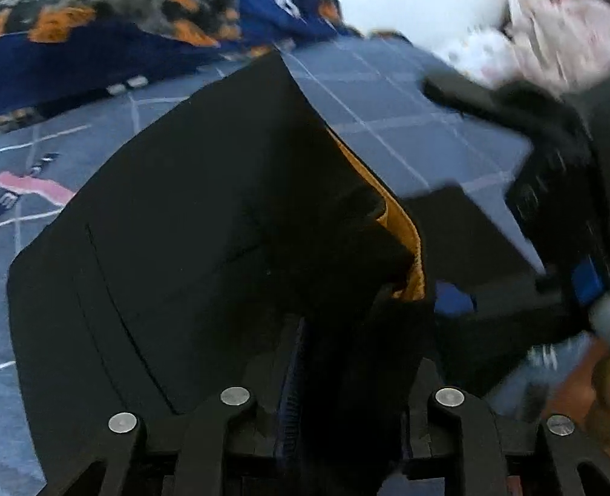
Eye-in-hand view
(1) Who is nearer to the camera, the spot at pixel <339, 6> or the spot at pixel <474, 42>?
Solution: spot at pixel <339, 6>
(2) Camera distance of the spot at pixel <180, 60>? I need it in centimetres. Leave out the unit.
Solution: 38.4
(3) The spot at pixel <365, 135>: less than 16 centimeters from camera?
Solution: No.
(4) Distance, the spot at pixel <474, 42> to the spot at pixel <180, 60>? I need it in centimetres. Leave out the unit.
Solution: 78.5
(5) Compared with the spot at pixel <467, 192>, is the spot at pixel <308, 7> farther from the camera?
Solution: Yes.
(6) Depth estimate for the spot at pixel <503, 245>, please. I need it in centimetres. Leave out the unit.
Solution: 29.0
